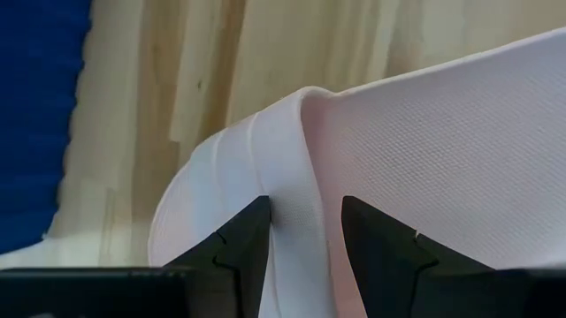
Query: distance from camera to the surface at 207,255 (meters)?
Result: 0.061 meters
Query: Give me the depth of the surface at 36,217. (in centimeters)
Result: 21.0 centimeters
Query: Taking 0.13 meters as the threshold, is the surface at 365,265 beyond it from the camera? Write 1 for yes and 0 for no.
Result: 0
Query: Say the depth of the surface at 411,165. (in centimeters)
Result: 13.4 centimeters
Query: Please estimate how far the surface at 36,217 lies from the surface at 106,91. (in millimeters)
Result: 107 millimeters
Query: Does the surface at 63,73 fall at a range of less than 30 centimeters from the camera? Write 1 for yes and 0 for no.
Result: 1
